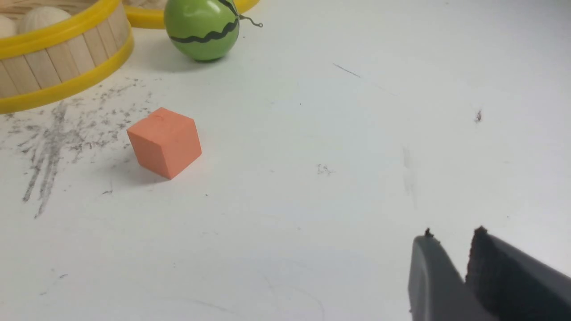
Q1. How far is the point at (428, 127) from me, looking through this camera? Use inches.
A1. 13.3 in

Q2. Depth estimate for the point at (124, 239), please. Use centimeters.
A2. 26.8 cm

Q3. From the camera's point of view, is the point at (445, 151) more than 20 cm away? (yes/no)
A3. Yes

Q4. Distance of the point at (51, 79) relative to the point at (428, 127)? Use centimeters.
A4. 34.3 cm

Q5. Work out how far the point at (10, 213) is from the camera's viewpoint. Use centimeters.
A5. 28.9 cm

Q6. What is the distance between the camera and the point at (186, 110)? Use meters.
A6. 0.372 m

